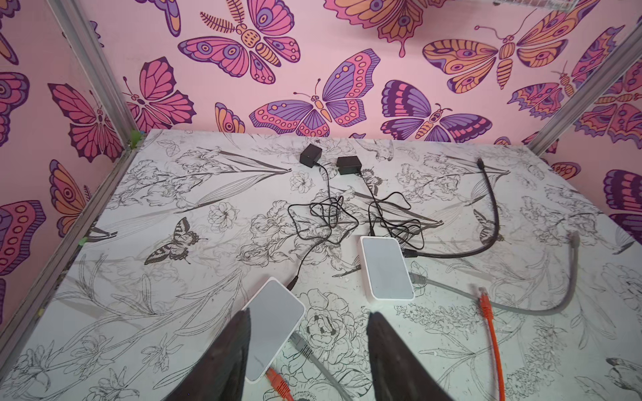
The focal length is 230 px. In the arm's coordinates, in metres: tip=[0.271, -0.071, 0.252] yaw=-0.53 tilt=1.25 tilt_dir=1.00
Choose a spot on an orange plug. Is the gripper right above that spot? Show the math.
Orange plug: at (279, 385)
Where the gripper would land: (282, 396)
Gap right in the picture ≈ -0.005 m
Gap up in the picture ≈ 0.009 m
Picture right, in the arm's axes = (cos(yaw), sin(yaw)) = (cos(-0.53), sin(-0.53)) = (0.863, -0.506)
Picture up, in the arm's axes = (-sin(yaw), cos(yaw)) = (0.506, 0.863)
Move = gap right * picture right + gap up * picture up = -0.005 * (0.863, -0.506) + 0.009 * (0.506, 0.863) = (0.000, 0.010) m
Goal = tip + move = (0.271, -0.071) + (0.000, 0.010) = (0.271, -0.061) m
Length of the move = sqrt(0.000^2 + 0.010^2) = 0.010 m
Lined up (within 0.02 m)? 0.010 < 0.02, so yes
